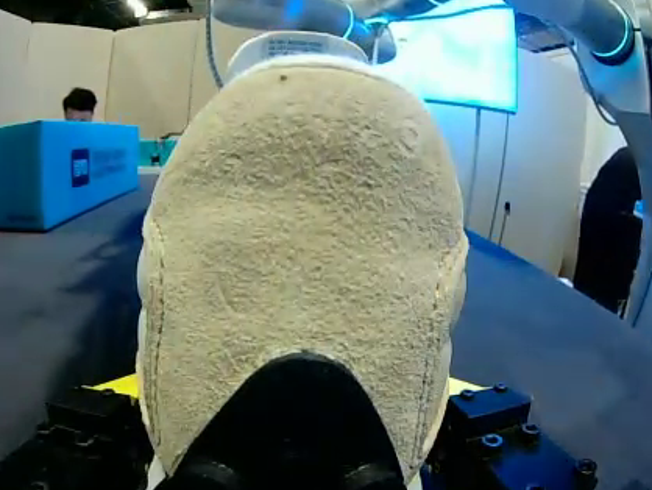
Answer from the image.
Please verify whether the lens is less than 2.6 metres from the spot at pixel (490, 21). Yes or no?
Yes.
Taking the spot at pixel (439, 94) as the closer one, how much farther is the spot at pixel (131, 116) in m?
The spot at pixel (131, 116) sits 0.71 metres further back.
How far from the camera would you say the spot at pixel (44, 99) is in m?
It's about 1.57 metres away.
